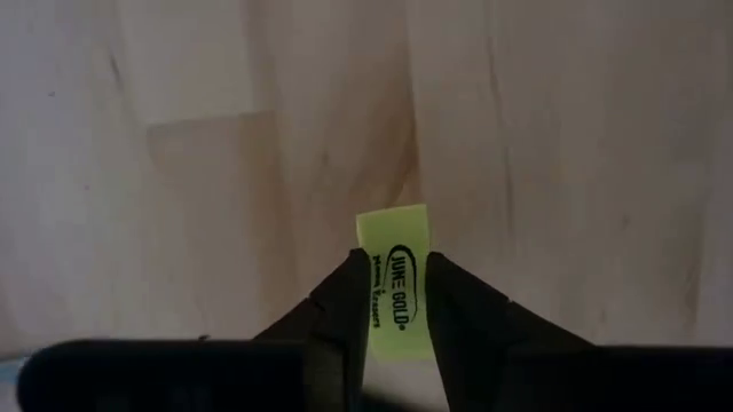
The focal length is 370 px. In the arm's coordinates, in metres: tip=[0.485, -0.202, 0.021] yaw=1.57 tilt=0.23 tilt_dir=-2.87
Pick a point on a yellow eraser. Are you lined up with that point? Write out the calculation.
Yellow eraser: at (395, 280)
Going straight down, the gripper lands at: (403, 273)
Error right in the image ~ -0.002 m
Error up in the image ~ -0.001 m
Image right, in the arm's axes = (cos(yaw), sin(yaw)) = (cos(1.57), sin(1.57)) = (0.001, 1.000)
Image up, in the arm's axes = (-sin(yaw), cos(yaw)) = (-1.000, 0.001)
Move = error right * image right + error up * image up = -0.002 * (0.001, 1.000) + (-0.001) * (-1.000, 0.001) = (0.001, -0.002) m
New position = tip + move = (0.485, -0.202) + (0.001, -0.002) = (0.486, -0.204) m
Length of the move = sqrt(0.001**2 + (-0.002)**2) = 0.002 m
Lined up (within 0.02 m)? 0.002 < 0.02, so yes
